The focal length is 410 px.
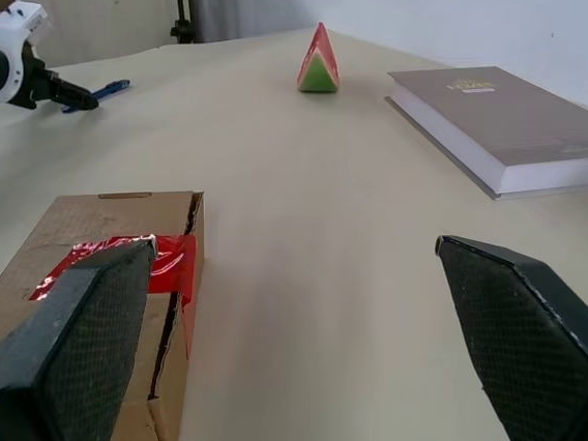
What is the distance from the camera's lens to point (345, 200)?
0.362 m

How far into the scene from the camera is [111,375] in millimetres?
75

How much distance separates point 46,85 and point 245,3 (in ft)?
2.904

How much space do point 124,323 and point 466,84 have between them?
0.545 metres

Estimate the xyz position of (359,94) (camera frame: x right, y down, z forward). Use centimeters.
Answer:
(9.3, -17.9, 58.4)

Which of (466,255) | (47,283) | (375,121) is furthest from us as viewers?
(375,121)

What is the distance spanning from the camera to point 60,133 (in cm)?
47.6

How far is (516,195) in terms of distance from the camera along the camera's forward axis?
0.372 metres

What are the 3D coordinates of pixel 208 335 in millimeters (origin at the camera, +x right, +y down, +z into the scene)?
(-50, 67, 238)

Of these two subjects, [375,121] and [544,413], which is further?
[375,121]

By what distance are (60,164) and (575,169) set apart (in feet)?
1.616

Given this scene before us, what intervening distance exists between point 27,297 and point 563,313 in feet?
0.685

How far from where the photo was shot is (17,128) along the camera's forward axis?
1.592 ft

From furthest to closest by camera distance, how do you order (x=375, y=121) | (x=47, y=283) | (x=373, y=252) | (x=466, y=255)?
(x=375, y=121) > (x=373, y=252) > (x=47, y=283) > (x=466, y=255)

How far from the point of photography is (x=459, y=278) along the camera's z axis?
0.094m

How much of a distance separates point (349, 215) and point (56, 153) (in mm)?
324

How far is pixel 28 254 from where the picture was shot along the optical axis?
21.3cm

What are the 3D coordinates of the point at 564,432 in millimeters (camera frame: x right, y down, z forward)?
(40, 32, 62)

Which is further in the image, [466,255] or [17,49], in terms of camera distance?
[17,49]

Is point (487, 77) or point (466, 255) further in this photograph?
point (487, 77)

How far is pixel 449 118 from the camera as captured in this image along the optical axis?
0.438m

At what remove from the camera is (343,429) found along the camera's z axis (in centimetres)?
19.6

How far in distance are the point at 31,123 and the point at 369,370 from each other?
502mm
